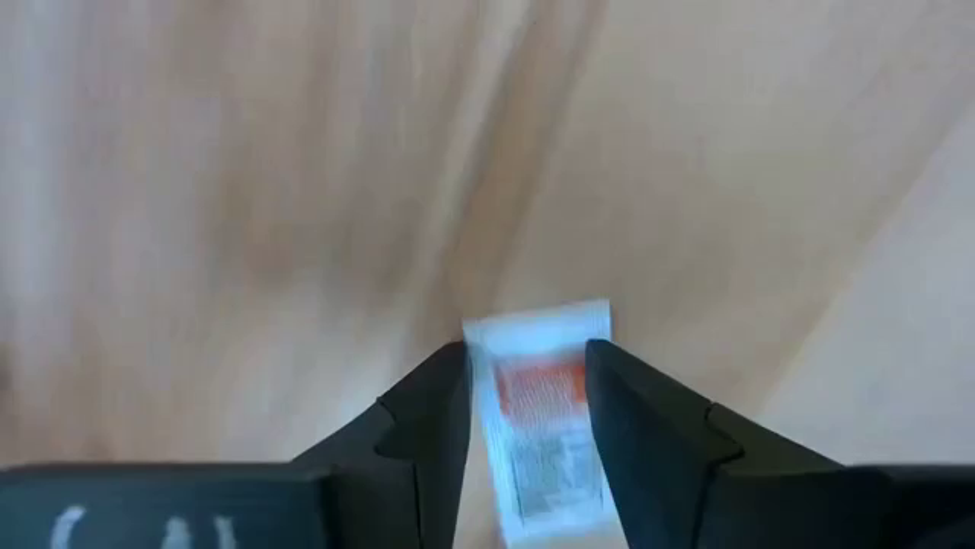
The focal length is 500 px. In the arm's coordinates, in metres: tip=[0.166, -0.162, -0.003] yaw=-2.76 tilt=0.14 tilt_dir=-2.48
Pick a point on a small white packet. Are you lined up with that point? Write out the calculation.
Small white packet: pixel (526, 345)
Going straight down, the gripper lands at: (537, 364)
Gap right in the picture ≈ -0.004 m
Gap up in the picture ≈ 0.008 m
Picture right, in the arm's axes = (cos(yaw), sin(yaw)) = (cos(-2.76), sin(-2.76)) = (-0.928, -0.372)
Picture up, in the arm's axes = (-sin(yaw), cos(yaw)) = (0.372, -0.928)
Move = gap right × picture right + gap up × picture up = -0.004 × (-0.928, -0.372) + 0.008 × (0.372, -0.928) = (0.007, -0.006) m
New position = tip + move = (0.166, -0.162) + (0.007, -0.006) = (0.173, -0.168) m
Distance to move = √(0.007² + (-0.006)²) = 0.009 m
Lined up (within 0.02 m)? 0.009 < 0.02, so yes
